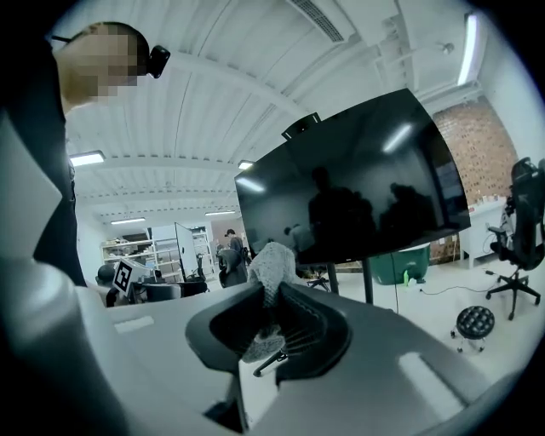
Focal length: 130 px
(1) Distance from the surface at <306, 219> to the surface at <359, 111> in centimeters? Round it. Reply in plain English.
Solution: About 61 cm apart.
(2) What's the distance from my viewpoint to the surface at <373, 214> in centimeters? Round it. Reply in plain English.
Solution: Looks like 47 cm.
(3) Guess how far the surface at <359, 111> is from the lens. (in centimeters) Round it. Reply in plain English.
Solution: Looks like 45 cm.
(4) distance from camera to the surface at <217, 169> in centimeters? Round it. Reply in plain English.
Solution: The camera is 239 cm from the surface at <217, 169>.
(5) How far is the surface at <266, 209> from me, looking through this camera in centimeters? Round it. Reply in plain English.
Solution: The depth is 79 cm.
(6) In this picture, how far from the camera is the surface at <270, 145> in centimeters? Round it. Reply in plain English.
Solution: Close to 234 cm.
